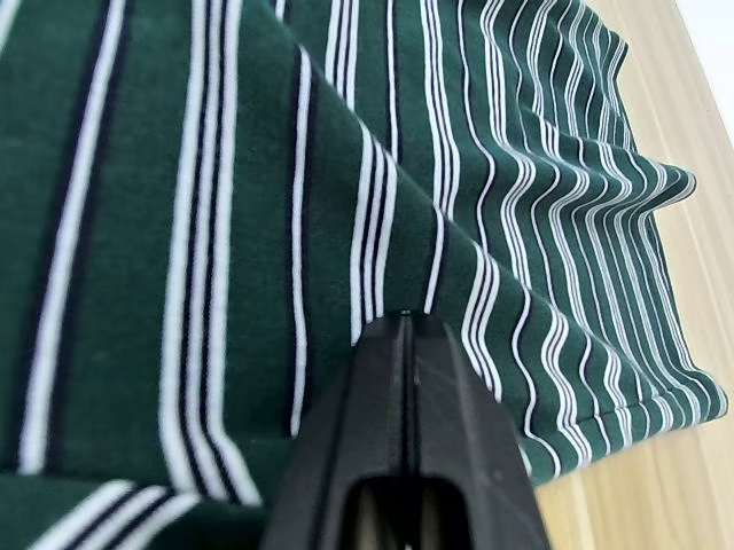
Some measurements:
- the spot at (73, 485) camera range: 6.7 centimeters
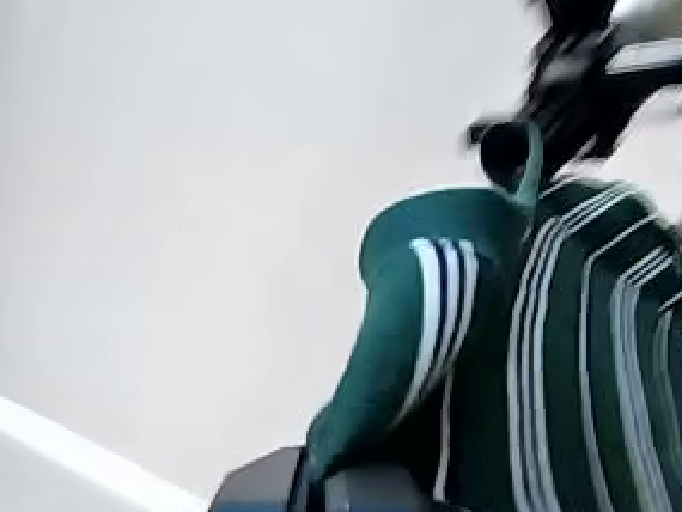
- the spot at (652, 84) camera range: 42.3 centimeters
